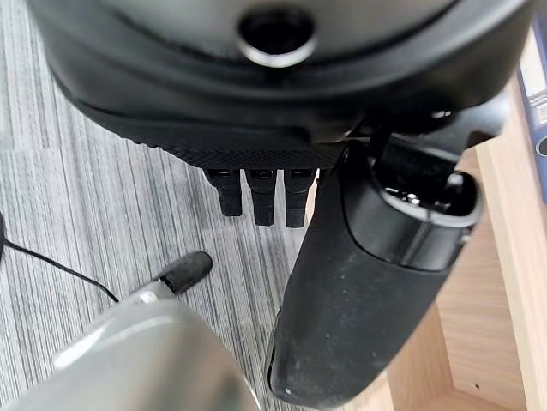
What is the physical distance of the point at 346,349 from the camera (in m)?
0.07

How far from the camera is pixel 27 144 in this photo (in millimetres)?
566

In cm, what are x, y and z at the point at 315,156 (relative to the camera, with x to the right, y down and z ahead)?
(1.4, -1.6, 8.8)

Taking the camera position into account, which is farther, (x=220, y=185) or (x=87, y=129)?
(x=87, y=129)

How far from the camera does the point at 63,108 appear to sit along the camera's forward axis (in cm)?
59.4

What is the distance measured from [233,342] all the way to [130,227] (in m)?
0.36

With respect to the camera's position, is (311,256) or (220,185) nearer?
(311,256)

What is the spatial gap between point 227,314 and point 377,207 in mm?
650

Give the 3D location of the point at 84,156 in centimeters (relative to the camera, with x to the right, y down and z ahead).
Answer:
(-40.8, -10.5, 59.2)

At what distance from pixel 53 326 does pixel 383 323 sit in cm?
70.0

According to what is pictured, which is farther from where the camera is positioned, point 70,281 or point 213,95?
point 70,281

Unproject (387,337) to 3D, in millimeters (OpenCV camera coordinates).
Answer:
(28, 32, 61)

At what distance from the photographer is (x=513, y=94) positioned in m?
0.36

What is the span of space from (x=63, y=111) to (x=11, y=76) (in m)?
0.12

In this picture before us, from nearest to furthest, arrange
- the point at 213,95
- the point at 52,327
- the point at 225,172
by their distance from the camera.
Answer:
1. the point at 213,95
2. the point at 225,172
3. the point at 52,327

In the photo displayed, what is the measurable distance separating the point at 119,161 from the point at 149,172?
6.4 cm

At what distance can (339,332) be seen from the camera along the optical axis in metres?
0.06

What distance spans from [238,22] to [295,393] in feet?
0.31

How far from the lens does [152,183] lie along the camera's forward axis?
0.62m

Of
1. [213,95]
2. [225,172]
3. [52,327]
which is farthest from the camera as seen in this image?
[52,327]

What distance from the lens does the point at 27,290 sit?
53.2 cm

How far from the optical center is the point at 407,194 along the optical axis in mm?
56

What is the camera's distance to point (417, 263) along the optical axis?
0.05 metres
